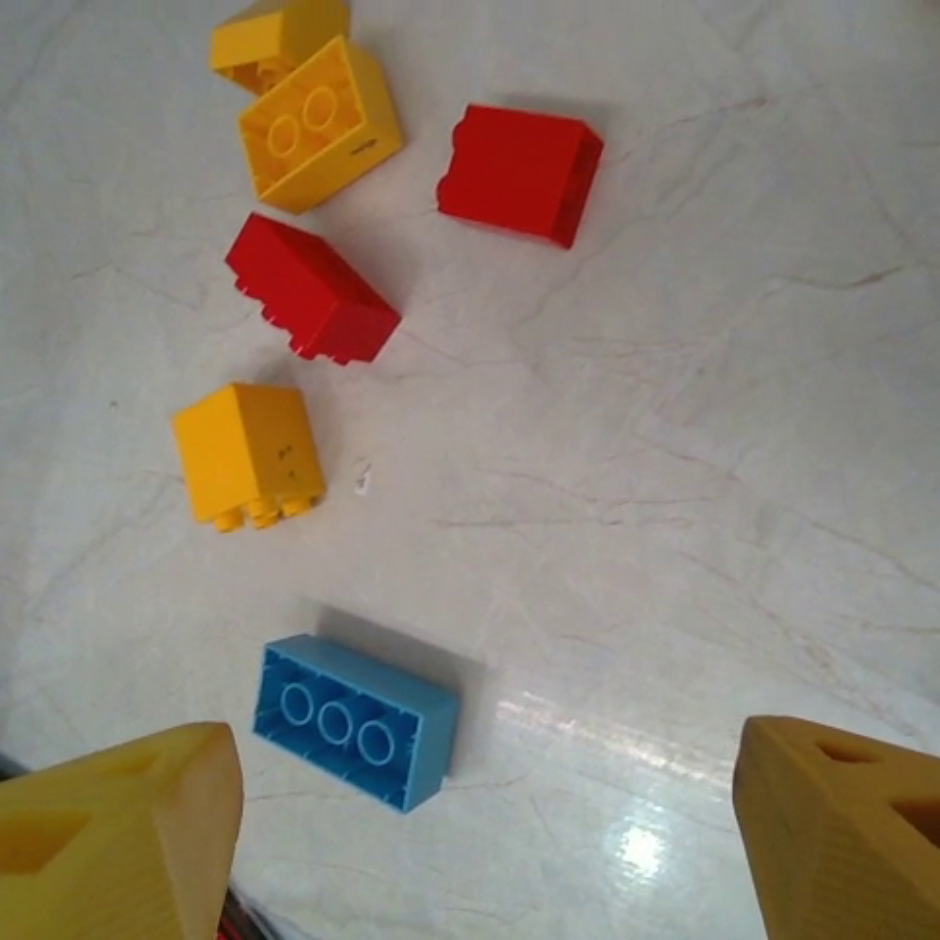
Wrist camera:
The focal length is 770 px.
(1) To stop the red lego at column 523, row 167 from being pushed sideways into the blue lego at column 349, row 713, which side of the red lego at column 523, row 167 should a stopper go on, left or right, as the camera sees it?
Solution: Left.
(2) With the gripper at the image centre, which of its sides is less likely to bump the yellow lego at column 243, row 441, right or left?
Solution: Right.
(3) To pass between the red lego at column 523, row 167 and the blue lego at column 349, row 713 without going around either, which side of the red lego at column 523, row 167 should the fingers skim past, left or right?
Solution: Left.
(4) Suppose the picture is drawn on a screen starting at its bottom row. Which shows up first, the red lego at column 523, row 167 or the blue lego at column 349, row 713?
Solution: The blue lego.
(5) Hit the yellow lego at column 243, row 441 from its left side, as seen in the image: would it move toward the picture's middle?
Solution: Yes.
